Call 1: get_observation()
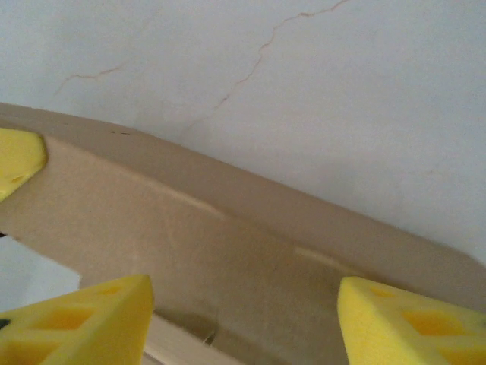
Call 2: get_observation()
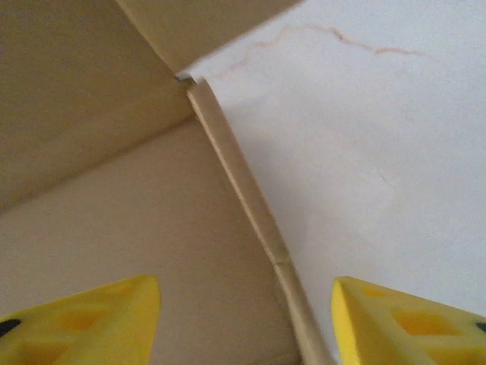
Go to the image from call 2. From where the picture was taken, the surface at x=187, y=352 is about 17.1 cm away.
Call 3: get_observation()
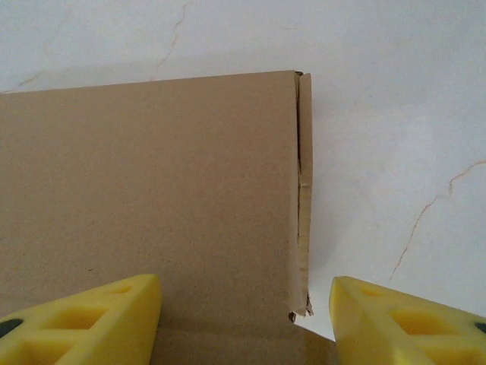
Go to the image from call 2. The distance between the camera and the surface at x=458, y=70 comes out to 15.5 cm.
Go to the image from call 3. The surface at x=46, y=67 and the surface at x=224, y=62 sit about 18.4 cm from each other.
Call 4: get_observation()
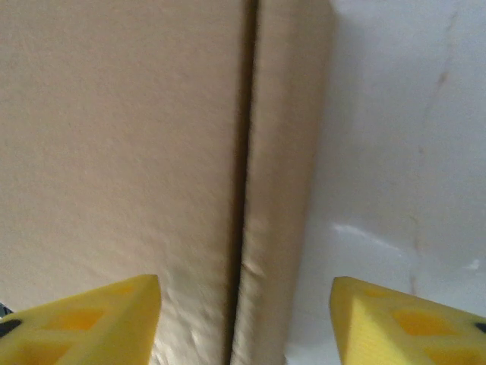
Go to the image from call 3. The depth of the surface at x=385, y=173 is 23.0 cm.
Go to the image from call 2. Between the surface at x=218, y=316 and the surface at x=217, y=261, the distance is 3.3 cm.
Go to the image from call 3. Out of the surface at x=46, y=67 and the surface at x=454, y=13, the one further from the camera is the surface at x=46, y=67.
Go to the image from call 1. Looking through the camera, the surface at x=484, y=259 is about 21.9 cm away.
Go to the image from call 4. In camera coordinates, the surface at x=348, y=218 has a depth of 11.6 cm.
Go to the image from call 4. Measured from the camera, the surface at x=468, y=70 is 8.7 cm away.
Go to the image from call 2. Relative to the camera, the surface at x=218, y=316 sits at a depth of 16.9 cm.
